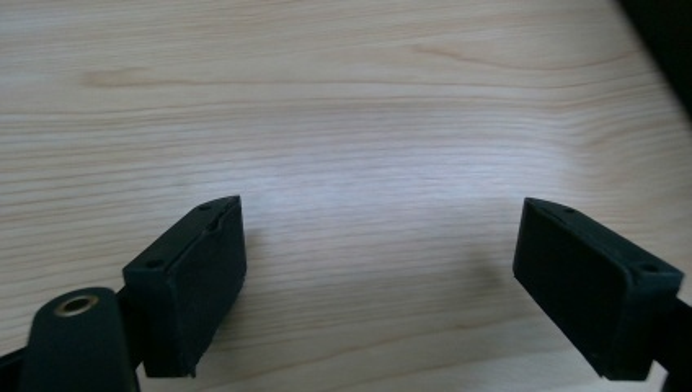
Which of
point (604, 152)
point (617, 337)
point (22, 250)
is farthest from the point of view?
point (604, 152)

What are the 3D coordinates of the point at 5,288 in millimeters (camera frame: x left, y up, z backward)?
(94, -25, -97)

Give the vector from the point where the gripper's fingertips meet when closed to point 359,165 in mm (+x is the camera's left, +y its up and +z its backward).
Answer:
(5, 17, -1)

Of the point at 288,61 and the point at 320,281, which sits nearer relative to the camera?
the point at 320,281

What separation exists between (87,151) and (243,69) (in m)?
0.057

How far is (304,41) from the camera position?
5.12 inches

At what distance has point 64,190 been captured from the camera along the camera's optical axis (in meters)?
0.107

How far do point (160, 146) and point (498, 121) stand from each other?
0.114 metres

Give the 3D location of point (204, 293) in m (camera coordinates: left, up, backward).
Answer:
(0.028, -0.019, -0.070)

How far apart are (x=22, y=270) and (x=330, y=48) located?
0.387 feet

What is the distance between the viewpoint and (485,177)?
0.116 m

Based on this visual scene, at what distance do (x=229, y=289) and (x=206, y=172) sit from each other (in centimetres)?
4.6

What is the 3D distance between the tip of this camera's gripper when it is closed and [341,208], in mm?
12

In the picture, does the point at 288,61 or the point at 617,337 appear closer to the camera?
the point at 617,337

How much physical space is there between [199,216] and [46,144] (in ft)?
0.247

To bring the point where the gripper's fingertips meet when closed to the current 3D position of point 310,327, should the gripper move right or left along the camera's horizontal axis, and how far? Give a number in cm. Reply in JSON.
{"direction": "left", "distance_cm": 1.9}

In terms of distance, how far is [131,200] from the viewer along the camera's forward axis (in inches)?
4.21

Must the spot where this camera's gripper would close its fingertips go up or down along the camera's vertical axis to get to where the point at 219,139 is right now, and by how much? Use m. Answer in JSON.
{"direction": "up", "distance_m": 0.026}

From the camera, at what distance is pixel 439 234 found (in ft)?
0.357

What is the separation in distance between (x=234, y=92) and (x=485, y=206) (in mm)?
92

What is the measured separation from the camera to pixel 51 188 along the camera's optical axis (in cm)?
10.7

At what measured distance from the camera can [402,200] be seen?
0.112 m

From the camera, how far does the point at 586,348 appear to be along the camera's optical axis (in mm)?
69

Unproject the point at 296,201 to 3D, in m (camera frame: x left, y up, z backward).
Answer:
(0.015, -0.002, -0.110)

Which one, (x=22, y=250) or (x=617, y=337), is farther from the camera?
(x=22, y=250)

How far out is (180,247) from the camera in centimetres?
6.5

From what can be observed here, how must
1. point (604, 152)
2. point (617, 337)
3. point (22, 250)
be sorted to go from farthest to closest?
point (604, 152) → point (22, 250) → point (617, 337)
